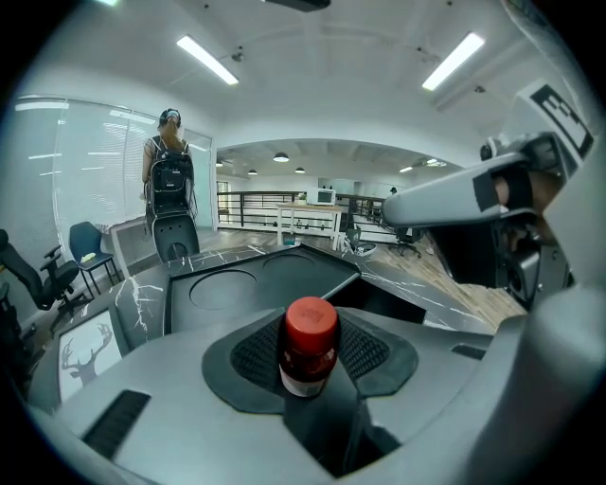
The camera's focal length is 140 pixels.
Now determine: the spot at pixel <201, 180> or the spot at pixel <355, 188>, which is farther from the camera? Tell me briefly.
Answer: The spot at pixel <355, 188> is further away.
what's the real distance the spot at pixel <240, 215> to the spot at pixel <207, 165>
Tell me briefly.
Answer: Approximately 151 cm.
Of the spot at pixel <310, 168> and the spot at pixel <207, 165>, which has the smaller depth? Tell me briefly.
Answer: It's the spot at pixel <207, 165>.
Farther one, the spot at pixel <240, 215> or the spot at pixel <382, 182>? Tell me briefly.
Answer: The spot at pixel <382, 182>, by depth.
